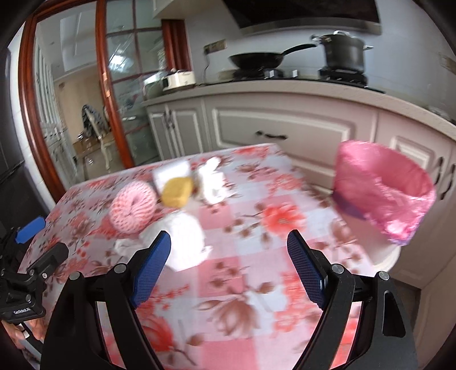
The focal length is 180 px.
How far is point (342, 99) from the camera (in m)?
0.378
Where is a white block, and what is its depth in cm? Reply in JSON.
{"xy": [171, 172], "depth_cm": 34.9}
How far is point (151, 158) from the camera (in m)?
1.640
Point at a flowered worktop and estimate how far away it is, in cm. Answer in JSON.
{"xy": [285, 216], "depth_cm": 27.0}
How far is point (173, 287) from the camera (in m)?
0.189
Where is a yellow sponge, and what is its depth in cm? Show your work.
Position in the image: (177, 192)
Opposite edges: (162, 191), (191, 193)
Apparent size = √((191 - 162)² + (193 - 191)²) = 29 px
Physical size ≈ 5.5 cm
Depth = focal length × physical size / apparent size = 180 × 5.5 / 29 = 34.1 cm
